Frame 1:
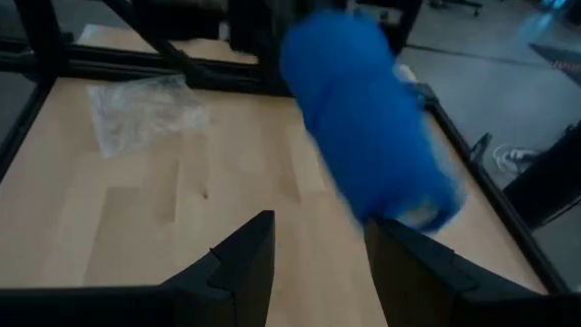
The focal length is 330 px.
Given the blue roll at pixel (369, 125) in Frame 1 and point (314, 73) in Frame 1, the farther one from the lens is point (314, 73) in Frame 1.
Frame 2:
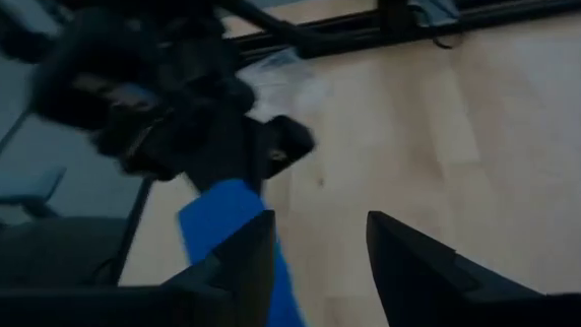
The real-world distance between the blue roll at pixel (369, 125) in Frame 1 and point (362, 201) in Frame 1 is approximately 3 centimetres.
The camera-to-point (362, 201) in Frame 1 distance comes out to 12 centimetres.
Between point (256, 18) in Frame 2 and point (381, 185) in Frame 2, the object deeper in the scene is point (256, 18) in Frame 2.
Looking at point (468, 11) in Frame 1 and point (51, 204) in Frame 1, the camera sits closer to point (51, 204) in Frame 1.
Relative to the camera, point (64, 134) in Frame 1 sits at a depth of 47 centimetres.
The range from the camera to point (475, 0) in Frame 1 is 452 centimetres.
